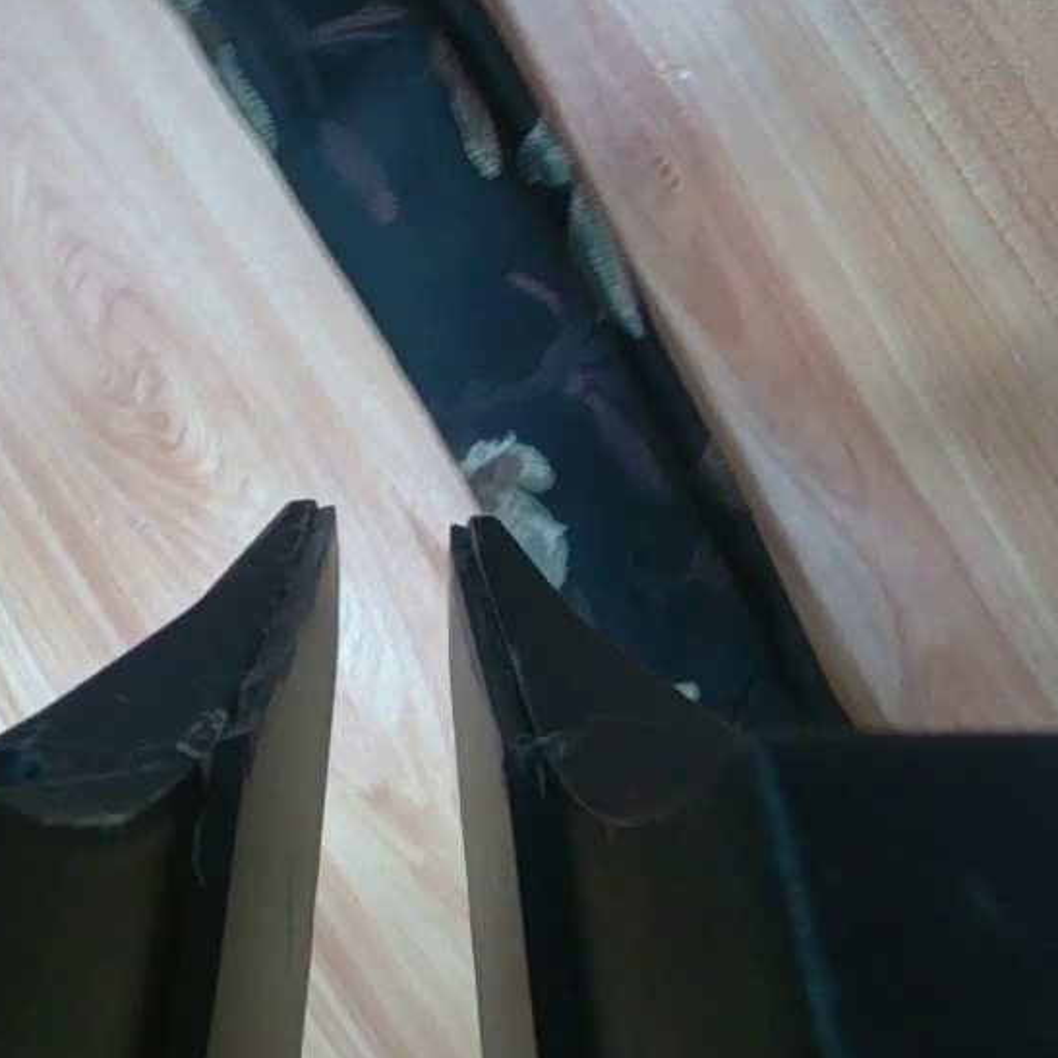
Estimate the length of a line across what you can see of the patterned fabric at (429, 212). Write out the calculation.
Actual size ≈ 3.7 cm
Edge pixels: (342, 271), (552, 132)
Size in the image = √((552 − 342)² + (271 − 132)²) = 252 px
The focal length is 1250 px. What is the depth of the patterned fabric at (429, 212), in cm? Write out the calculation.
Depth = focal length × actual size / size in the image = 1250 × 3.7 / 252 = 18.4 cm
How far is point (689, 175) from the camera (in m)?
0.17
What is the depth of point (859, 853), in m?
0.03
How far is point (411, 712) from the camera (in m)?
0.22
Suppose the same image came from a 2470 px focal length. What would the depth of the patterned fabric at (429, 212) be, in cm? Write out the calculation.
Depth = focal length × actual size / size in the image = 2470 × 3.7 / 252 = 36.3 cm
